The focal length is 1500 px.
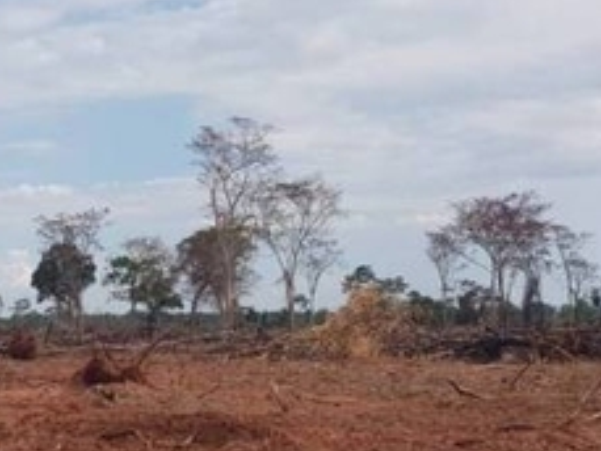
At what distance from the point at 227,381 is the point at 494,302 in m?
32.1

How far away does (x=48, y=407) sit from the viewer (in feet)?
56.7

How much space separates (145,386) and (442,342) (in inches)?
637

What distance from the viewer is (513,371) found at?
26.9m

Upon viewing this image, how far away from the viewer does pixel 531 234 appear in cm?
5166

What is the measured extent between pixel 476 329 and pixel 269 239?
13.5 m

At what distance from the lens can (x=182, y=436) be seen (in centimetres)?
1409

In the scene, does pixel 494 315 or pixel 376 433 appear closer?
pixel 376 433

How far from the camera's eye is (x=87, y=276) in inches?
2250

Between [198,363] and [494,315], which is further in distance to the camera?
[494,315]

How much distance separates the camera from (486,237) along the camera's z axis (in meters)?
52.4

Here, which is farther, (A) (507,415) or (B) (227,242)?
(B) (227,242)

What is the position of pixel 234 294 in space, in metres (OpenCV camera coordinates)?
(-2.41, 2.56, 55.49)

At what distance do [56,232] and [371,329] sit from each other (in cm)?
2566

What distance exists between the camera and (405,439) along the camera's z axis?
49.4 ft

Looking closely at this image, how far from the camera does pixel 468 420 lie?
17.0 meters

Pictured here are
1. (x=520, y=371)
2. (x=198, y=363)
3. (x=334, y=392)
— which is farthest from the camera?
(x=198, y=363)

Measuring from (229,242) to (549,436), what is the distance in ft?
127

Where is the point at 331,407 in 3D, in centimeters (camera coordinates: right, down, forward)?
(37, 220, 1841)

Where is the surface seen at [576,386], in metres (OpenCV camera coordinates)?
(3.93, 2.32, 22.49)

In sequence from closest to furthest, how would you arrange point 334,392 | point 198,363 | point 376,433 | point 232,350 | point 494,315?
1. point 376,433
2. point 334,392
3. point 198,363
4. point 232,350
5. point 494,315

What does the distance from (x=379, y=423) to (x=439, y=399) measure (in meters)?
3.38

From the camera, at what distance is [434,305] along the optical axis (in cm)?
5357
